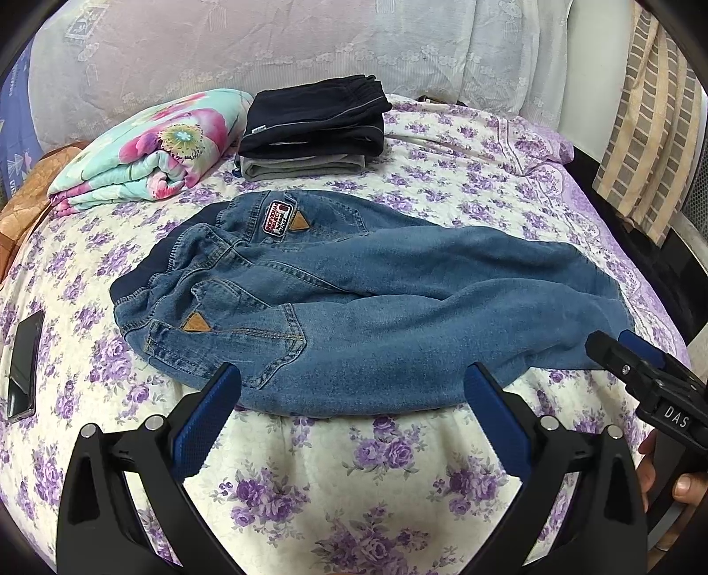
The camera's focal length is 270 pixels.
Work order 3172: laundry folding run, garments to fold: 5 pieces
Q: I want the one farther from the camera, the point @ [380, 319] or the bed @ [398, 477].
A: the point @ [380, 319]
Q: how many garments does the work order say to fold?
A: The work order says to fold 5 pieces.
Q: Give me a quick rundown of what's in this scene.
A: A pair of denim pants is laid out on a bed, with folded clothes and a rolled-up blanket behind it. A phone lies off to the left and a curtain hangs at the upper right. Gripper jaws with blue pads reach in from the bottom, and a hand is holding a black device at the right edge.
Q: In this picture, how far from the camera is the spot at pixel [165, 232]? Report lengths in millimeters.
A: 287mm
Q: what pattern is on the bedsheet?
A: Purple flowers on a white background
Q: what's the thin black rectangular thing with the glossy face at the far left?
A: It looks like a smartphone.
